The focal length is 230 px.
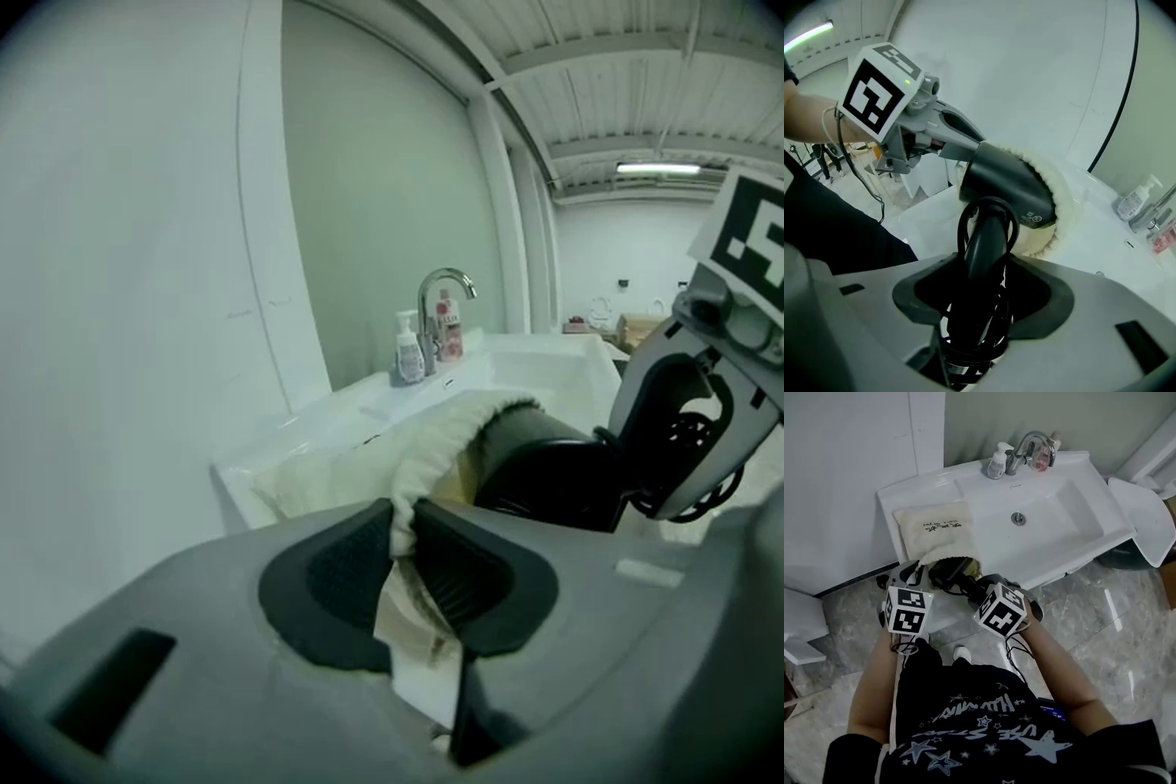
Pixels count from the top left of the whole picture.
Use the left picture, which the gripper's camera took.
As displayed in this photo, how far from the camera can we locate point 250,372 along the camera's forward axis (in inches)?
13.73

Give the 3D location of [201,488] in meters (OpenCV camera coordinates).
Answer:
(-0.313, 0.160, 0.305)

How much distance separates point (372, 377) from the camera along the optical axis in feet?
1.770

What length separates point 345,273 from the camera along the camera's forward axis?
0.624 metres

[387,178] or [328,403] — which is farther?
[387,178]

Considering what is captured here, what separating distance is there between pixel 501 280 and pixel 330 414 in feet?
5.629

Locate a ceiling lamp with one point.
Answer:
(657, 167)

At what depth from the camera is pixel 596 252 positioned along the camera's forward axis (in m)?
2.932

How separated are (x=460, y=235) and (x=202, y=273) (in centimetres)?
122.4

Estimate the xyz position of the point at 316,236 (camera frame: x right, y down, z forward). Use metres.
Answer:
(-0.207, -0.418, 0.540)

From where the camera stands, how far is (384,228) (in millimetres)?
705

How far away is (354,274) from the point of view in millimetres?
649

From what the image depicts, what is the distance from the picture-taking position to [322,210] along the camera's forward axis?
536mm

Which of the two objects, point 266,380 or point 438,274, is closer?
point 266,380

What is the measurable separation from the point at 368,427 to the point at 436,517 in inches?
13.97

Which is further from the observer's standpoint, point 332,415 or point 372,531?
point 332,415

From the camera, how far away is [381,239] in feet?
2.307

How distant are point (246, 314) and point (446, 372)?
469 millimetres
